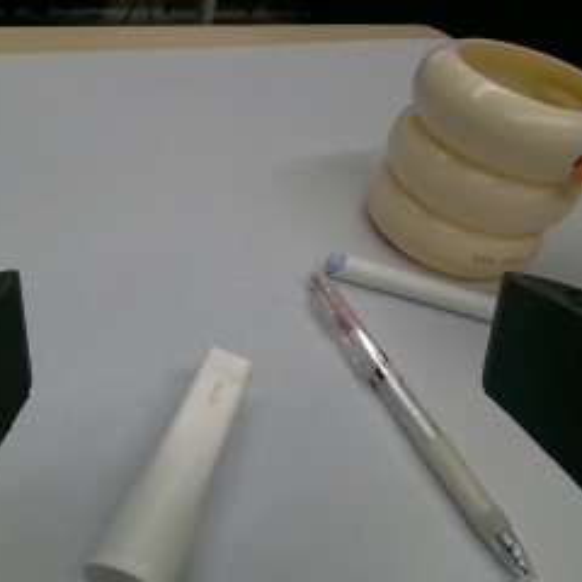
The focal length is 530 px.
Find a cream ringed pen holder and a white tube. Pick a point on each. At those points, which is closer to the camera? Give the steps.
Cream ringed pen holder: at (508, 134), depth ≈ 22.9 cm
White tube: at (141, 551), depth ≈ 14.2 cm
Comparison: 14.2 < 22.9
Closer: white tube
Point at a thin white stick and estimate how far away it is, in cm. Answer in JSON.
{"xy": [464, 301], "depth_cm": 26.5}
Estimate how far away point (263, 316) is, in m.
0.244
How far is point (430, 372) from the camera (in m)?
0.240
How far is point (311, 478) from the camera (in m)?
0.192
